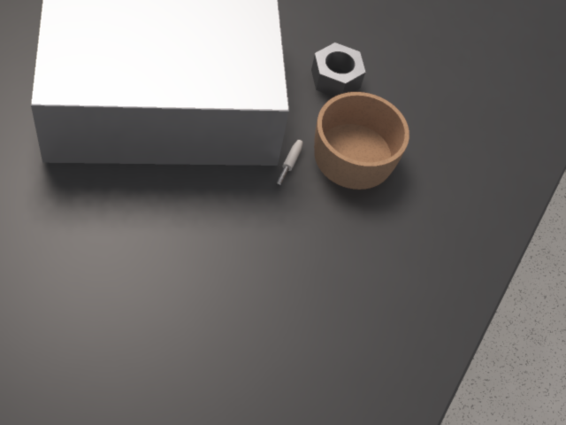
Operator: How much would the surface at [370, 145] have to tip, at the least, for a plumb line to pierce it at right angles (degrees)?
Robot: 0
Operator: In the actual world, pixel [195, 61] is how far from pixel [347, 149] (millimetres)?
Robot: 140
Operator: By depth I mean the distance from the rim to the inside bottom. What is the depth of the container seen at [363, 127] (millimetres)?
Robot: 32
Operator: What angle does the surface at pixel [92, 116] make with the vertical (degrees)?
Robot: 0
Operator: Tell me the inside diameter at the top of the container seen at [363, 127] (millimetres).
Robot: 64
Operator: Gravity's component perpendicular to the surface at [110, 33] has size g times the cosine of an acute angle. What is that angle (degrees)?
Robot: 0
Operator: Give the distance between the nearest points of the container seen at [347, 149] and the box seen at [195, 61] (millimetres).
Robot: 27
